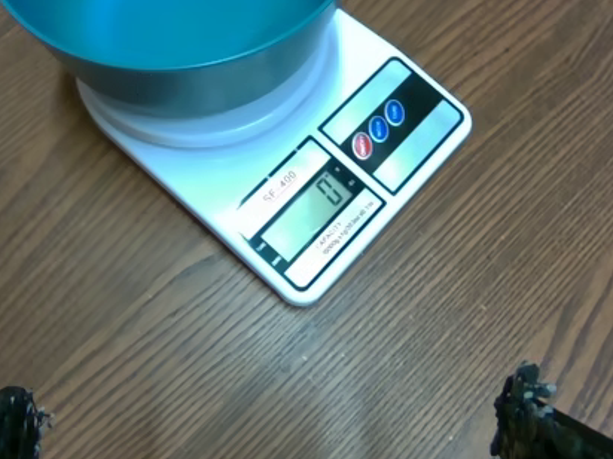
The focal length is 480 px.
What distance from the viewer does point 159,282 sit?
0.255m

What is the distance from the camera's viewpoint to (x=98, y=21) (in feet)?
0.851

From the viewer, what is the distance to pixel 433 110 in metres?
0.281

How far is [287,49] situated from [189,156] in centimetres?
8.5

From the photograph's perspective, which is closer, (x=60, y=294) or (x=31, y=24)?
(x=31, y=24)

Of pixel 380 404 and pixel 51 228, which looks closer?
pixel 380 404

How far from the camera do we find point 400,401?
0.792 ft

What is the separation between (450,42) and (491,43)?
27 millimetres

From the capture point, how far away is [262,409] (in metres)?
0.236

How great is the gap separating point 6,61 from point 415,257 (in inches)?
11.13

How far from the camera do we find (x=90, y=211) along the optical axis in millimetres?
267

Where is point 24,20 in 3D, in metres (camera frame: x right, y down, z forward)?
(-0.112, -0.083, 0.186)

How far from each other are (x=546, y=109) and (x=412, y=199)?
0.349ft

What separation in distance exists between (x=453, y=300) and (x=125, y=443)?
0.596ft

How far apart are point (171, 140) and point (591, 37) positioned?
0.276 meters

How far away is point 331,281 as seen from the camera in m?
0.246

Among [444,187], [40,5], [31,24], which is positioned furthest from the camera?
[444,187]

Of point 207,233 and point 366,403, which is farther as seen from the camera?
point 207,233

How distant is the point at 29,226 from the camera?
26.2 cm

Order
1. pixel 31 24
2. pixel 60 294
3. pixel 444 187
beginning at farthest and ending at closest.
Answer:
1. pixel 444 187
2. pixel 60 294
3. pixel 31 24

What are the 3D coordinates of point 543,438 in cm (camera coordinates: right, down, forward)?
(4.0, 3.6, 8.3)

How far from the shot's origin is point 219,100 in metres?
0.220

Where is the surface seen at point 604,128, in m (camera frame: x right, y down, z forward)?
(0.179, -0.061, 0.303)
